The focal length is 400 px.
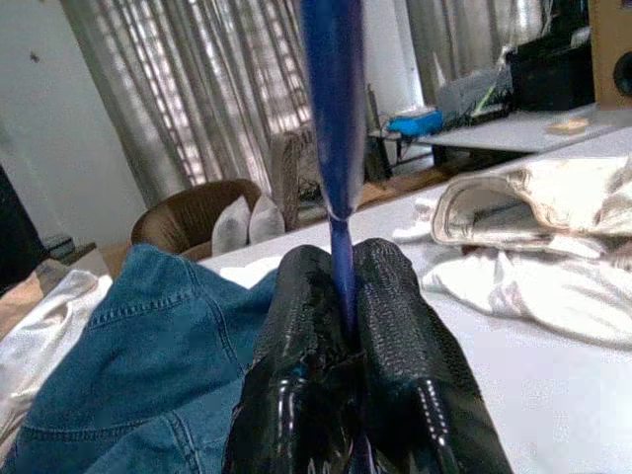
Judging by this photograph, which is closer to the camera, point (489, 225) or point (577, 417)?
point (577, 417)

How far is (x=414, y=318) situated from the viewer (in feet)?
0.21

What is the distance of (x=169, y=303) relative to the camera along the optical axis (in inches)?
15.61

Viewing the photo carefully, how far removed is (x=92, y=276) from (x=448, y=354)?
473 mm

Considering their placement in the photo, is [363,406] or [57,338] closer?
[363,406]

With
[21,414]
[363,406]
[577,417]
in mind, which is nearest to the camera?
[363,406]

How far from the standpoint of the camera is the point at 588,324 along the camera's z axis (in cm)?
34.0

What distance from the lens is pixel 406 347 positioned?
6.0 cm

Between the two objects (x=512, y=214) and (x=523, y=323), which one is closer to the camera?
(x=523, y=323)

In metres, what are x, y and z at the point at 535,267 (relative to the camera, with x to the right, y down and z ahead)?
(0.234, 0.038, 0.419)

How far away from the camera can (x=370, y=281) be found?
0.07 m

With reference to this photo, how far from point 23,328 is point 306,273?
40.8cm

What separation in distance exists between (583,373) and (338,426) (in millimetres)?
329

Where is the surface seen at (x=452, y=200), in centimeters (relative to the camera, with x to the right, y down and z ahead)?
(17.4, -3.9, 50.4)

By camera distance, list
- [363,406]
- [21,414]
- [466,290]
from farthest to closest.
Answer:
[466,290] > [21,414] > [363,406]

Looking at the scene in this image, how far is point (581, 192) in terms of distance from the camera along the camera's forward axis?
45.5cm

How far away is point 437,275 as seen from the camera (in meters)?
0.48

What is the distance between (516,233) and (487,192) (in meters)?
0.07

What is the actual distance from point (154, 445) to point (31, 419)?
124 millimetres

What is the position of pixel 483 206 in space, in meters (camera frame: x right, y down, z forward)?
(0.221, -0.032, 0.521)

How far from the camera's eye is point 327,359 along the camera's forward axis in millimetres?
61

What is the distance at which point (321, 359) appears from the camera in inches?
2.39

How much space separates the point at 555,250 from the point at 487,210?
122 millimetres
